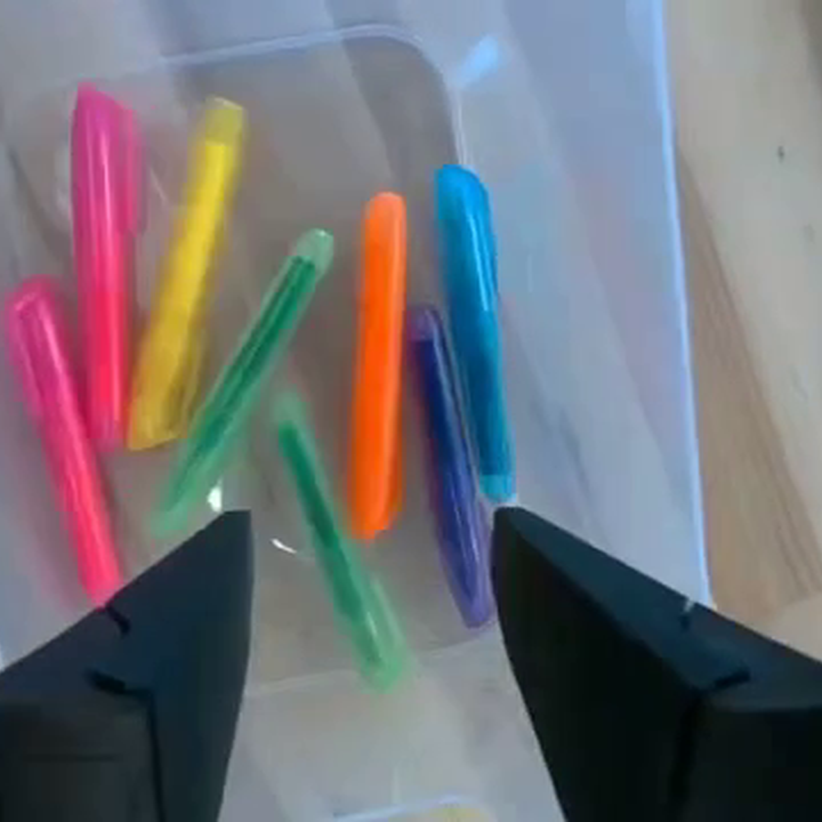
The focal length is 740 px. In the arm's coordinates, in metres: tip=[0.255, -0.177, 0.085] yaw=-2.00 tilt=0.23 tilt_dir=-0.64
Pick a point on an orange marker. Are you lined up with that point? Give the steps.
Orange marker: pixel (375, 464)
Where the gripper would land: (332, 435)
Error right in the picture ~ 0.011 m
Error up in the picture ~ -0.007 m
Picture right, in the arm's axes = (cos(yaw), sin(yaw)) = (cos(-2.00), sin(-2.00)) = (-0.416, -0.909)
Picture up, in the arm's axes = (-sin(yaw), cos(yaw)) = (0.909, -0.416)
Move = error right * picture right + error up * picture up = 0.011 * (-0.416, -0.909) + (-0.007) * (0.909, -0.416) = (-0.011, -0.007) m
Target = tip + move = (0.255, -0.177) + (-0.011, -0.007) = (0.244, -0.184) m
Length of the move = sqrt((-0.011)**2 + (-0.007)**2) = 0.013 m
Lined up (within 0.02 m)? 0.013 < 0.02, so yes
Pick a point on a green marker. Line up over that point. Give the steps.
Green marker: pixel (218, 423)
Where the gripper would land: (332, 435)
Error right in the picture ~ -0.031 m
Error up in the picture ~ 0.003 m
Picture right, in the arm's axes = (cos(yaw), sin(yaw)) = (cos(-2.00), sin(-2.00)) = (-0.416, -0.909)
Picture up, in the arm's axes = (-sin(yaw), cos(yaw)) = (0.909, -0.416)
Move = error right * picture right + error up * picture up = -0.031 * (-0.416, -0.909) + 0.003 * (0.909, -0.416) = (0.016, 0.027) m
Target = tip + move = (0.255, -0.177) + (0.016, 0.027) = (0.271, -0.150) m
Length of the move = sqrt(0.016**2 + 0.027**2) = 0.031 m
Lined up already (within 0.02 m)? 0.031 >= 0.02, so no
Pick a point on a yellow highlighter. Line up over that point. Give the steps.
Yellow highlighter: pixel (172, 345)
Where the gripper would land: (332, 435)
Error right in the picture ~ -0.042 m
Error up in the picture ~ 0.024 m
Picture right, in the arm's axes = (cos(yaw), sin(yaw)) = (cos(-2.00), sin(-2.00)) = (-0.416, -0.909)
Picture up, in the arm's axes = (-sin(yaw), cos(yaw)) = (0.909, -0.416)
Move = error right * picture right + error up * picture up = -0.042 * (-0.416, -0.909) + 0.024 * (0.909, -0.416) = (0.039, 0.028) m
Target = tip + move = (0.255, -0.177) + (0.039, 0.028) = (0.294, -0.149) m
Length of the move = sqrt(0.039**2 + 0.028**2) = 0.048 m
Lined up already (within 0.02 m)? 0.048 >= 0.02, so no
